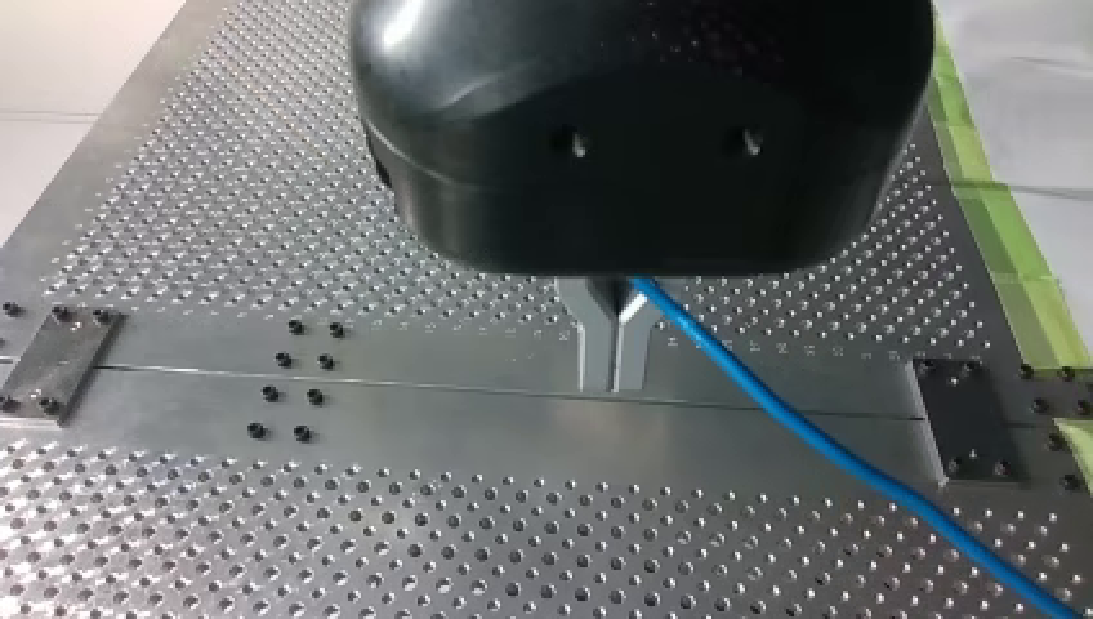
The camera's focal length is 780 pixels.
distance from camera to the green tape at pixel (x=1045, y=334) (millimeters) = 588
